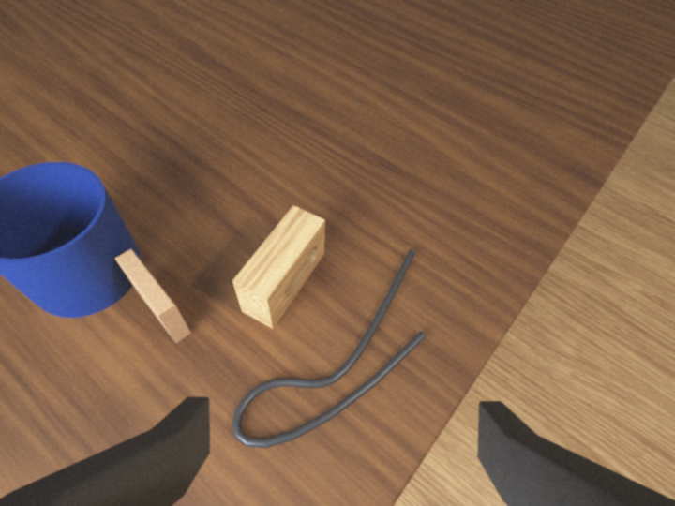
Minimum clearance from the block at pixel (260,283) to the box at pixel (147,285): 4 centimetres
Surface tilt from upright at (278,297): 0 deg
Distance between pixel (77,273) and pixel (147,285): 5 centimetres
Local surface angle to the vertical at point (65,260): 0 deg
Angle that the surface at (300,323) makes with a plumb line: 90 deg
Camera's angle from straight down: 34 deg
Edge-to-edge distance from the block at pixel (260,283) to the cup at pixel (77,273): 9 centimetres
